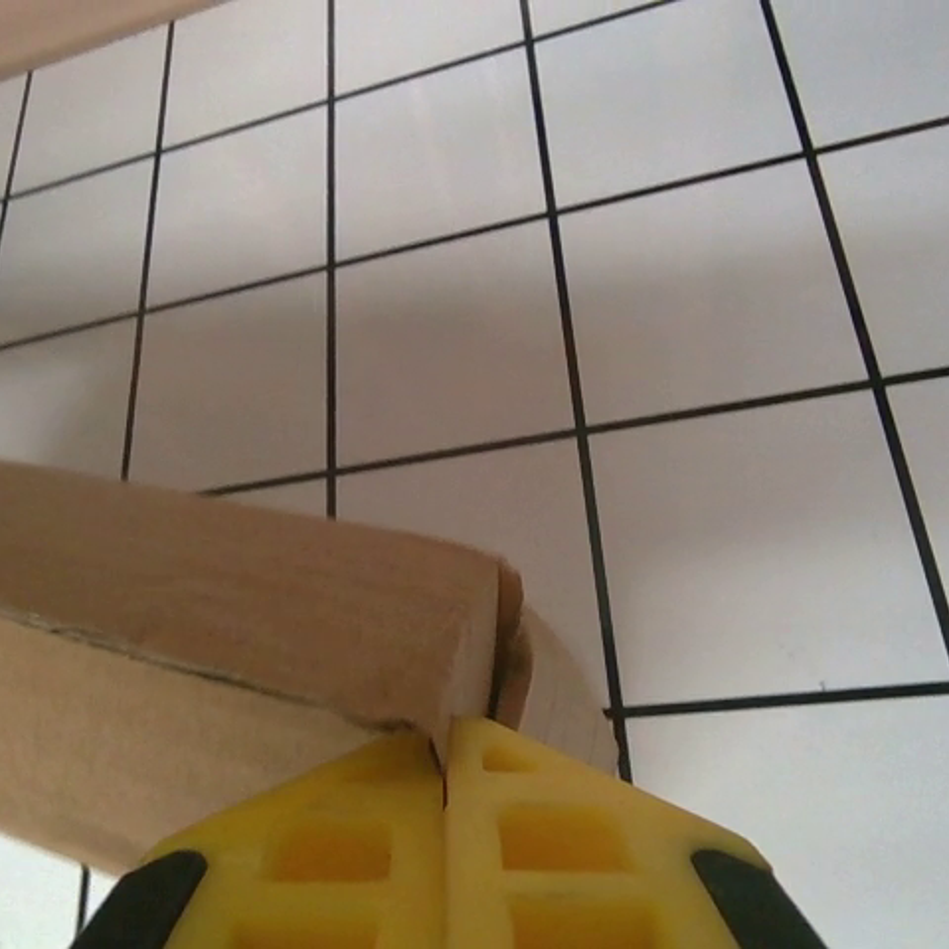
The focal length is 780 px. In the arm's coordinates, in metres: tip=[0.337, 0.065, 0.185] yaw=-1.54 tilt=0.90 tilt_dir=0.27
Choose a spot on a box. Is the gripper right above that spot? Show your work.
Box: at (133, 596)
Spot straight below the gripper: (604, 796)
Offset right in the picture ≈ -0.038 m
Offset up in the picture ≈ 0.022 m
Picture right, in the arm's axes = (cos(yaw), sin(yaw)) = (cos(-1.54), sin(-1.54)) = (0.031, -1.000)
Picture up, in the arm's axes = (-sin(yaw), cos(yaw)) = (1.000, 0.031)
Move = offset right × picture right + offset up × picture up = -0.038 × (0.031, -1.000) + 0.022 × (1.000, 0.031) = (0.021, 0.039) m
Target = tip + move = (0.337, 0.065) + (0.021, 0.039) = (0.358, 0.104) m
Length of the move = √(0.021² + 0.039²) = 0.044 m
Lined up (within 0.02 m)? 0.044 ≥ 0.02, so no
